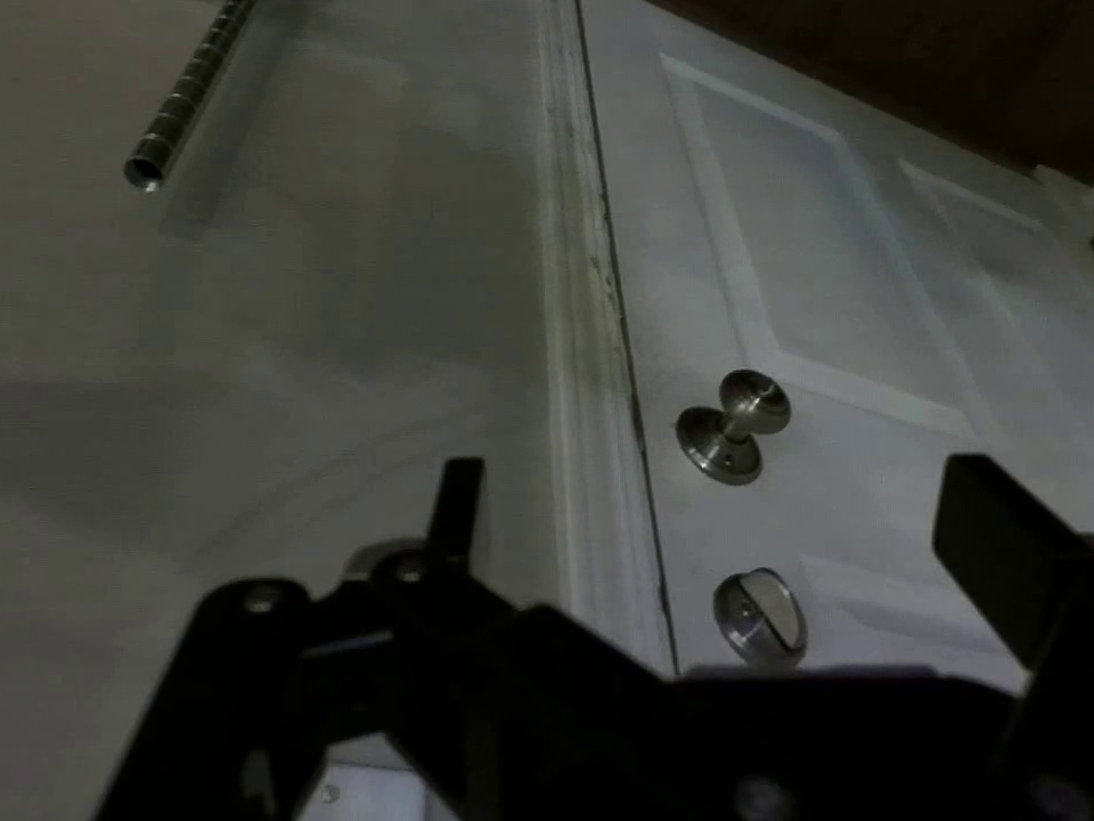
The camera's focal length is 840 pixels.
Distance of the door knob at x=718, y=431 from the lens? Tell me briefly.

The door knob at x=718, y=431 appears at a camera distance of 598 mm.

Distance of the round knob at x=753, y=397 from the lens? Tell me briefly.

The round knob at x=753, y=397 appears at a camera distance of 570 mm.

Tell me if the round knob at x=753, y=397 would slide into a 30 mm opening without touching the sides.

No

